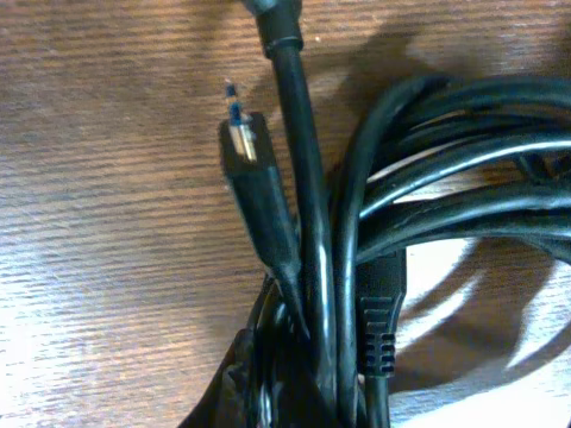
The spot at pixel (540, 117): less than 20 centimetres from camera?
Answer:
yep
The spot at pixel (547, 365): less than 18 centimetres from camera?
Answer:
yep
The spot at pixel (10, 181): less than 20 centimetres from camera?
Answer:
yep
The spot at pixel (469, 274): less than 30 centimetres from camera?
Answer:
yep
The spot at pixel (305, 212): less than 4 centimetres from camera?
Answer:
nope
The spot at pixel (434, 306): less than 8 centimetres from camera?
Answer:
nope
